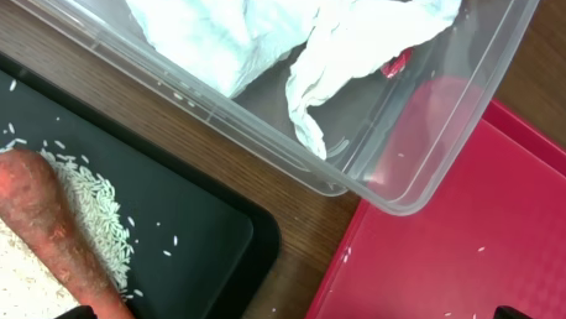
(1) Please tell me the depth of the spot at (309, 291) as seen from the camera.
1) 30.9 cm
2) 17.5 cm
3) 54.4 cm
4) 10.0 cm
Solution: 1
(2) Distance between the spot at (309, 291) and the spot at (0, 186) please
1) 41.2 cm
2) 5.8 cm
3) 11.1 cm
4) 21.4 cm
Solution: 4
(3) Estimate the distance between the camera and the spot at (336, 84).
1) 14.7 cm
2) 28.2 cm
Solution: 2
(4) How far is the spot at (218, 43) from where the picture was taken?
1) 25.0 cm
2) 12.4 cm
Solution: 1
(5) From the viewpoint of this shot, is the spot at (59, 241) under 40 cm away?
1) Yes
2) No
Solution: 1
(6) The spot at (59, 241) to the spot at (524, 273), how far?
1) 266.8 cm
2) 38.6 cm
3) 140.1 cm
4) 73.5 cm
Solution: 2
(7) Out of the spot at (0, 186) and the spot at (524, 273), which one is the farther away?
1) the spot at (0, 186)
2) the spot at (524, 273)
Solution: 2
